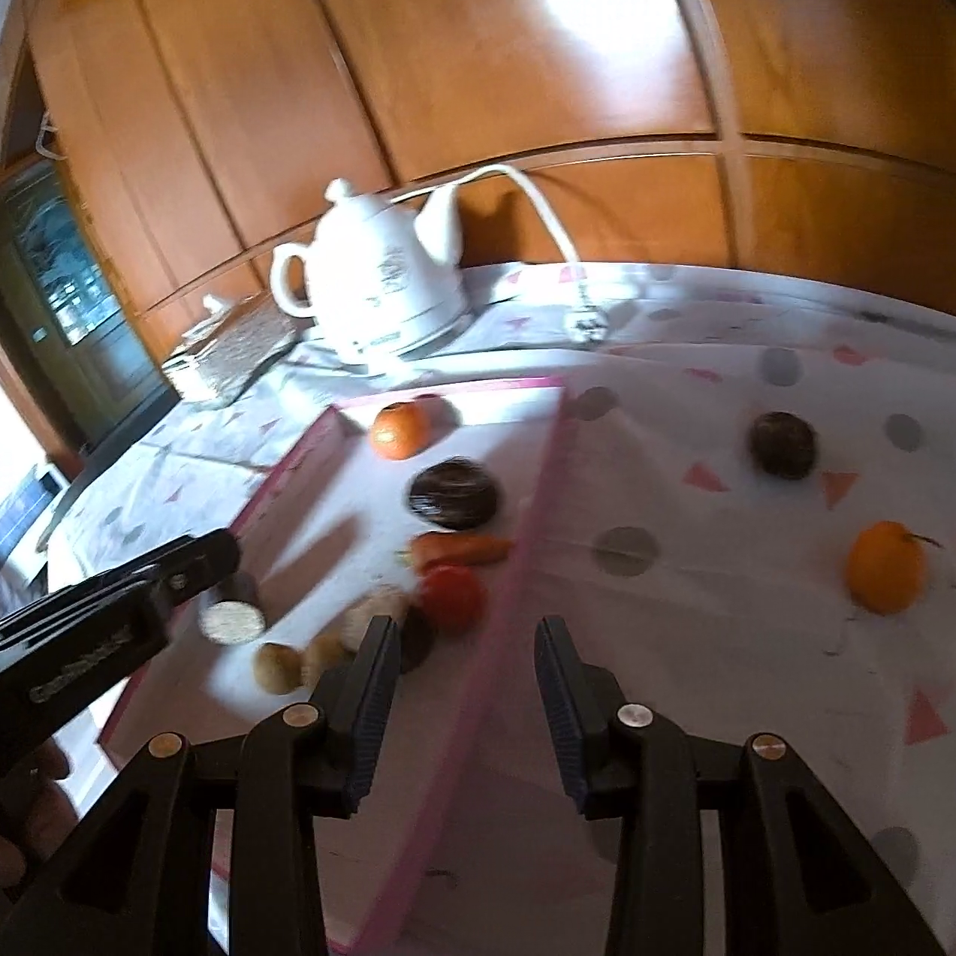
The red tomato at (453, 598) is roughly 1 inch across.
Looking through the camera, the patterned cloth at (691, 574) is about 7 inches away.
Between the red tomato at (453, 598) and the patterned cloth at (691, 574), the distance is 4 inches.
